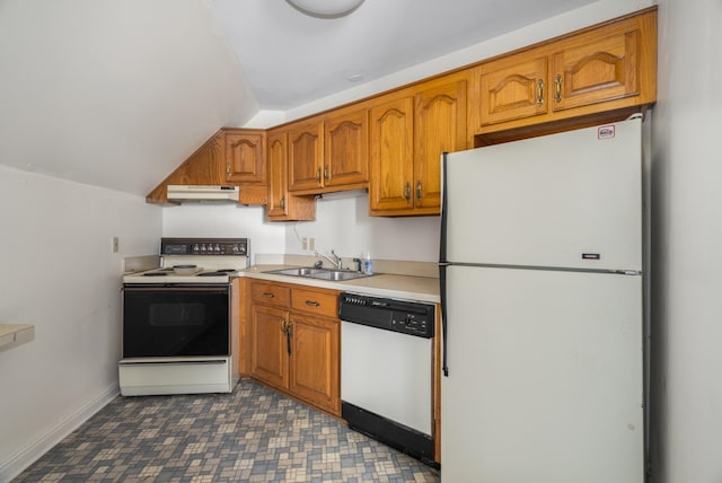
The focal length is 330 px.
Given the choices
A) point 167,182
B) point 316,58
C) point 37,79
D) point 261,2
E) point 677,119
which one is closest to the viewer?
point 677,119

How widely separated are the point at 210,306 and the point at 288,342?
661 millimetres

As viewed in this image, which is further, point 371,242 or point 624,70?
point 371,242

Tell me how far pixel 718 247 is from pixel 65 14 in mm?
2286

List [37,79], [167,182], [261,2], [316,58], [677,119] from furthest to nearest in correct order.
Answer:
[167,182] > [316,58] > [261,2] > [37,79] > [677,119]

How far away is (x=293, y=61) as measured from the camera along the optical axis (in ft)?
7.81

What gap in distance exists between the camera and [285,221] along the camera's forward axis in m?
3.23

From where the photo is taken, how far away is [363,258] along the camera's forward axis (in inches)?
107

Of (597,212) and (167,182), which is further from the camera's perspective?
(167,182)

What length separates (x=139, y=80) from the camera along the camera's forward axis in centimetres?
186

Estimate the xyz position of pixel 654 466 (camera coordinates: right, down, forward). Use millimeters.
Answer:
(1227, 940, 1386)

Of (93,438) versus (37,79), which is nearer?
(37,79)

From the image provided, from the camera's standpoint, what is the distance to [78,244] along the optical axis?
2133mm

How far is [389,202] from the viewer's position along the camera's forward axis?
87.7 inches

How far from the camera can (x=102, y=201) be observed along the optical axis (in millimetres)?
2359

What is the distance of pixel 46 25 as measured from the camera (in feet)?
4.28

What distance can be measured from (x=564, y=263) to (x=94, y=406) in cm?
295

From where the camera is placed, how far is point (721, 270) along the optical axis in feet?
2.53

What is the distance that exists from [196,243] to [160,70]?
1518mm

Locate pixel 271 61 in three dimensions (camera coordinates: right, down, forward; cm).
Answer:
(-64, -129, 238)

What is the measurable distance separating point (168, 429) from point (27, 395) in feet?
2.42

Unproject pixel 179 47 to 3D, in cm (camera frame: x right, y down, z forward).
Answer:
(-102, -109, 187)

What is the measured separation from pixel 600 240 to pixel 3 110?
2.53 meters
